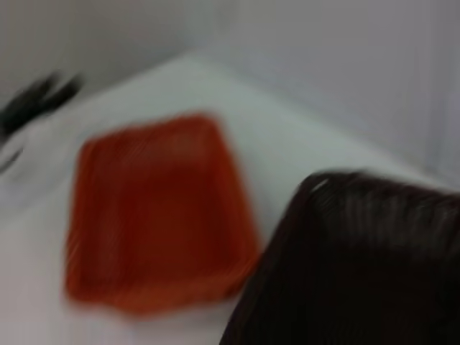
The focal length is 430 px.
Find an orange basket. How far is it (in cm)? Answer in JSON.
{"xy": [154, 211], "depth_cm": 61.9}
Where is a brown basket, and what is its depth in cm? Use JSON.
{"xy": [359, 267], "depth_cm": 49.9}
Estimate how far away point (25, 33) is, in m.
0.900
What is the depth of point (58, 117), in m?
0.877
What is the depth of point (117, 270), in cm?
53.9
